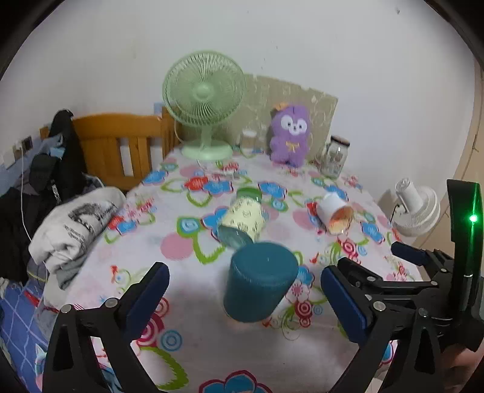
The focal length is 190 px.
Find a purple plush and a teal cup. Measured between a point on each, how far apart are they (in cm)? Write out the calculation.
Purple plush: pixel (289, 136), depth ≈ 55.9 cm
Teal cup: pixel (260, 281), depth ≈ 14.2 cm
Difference across the image ≈ 32.8 cm
Depth difference = 55.9 - 14.2 = 41.7 cm
Total distance = sqrt(difference across the image^2 + depth difference^2) = sqrt(32.8^2 + 41.7^2) = 53.1 cm
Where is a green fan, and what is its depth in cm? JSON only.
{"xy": [204, 103], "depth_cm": 39.8}
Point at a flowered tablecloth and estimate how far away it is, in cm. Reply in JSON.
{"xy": [181, 248], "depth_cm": 28.1}
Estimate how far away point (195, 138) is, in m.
0.66
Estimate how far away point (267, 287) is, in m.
0.14
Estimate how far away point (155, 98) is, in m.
0.55
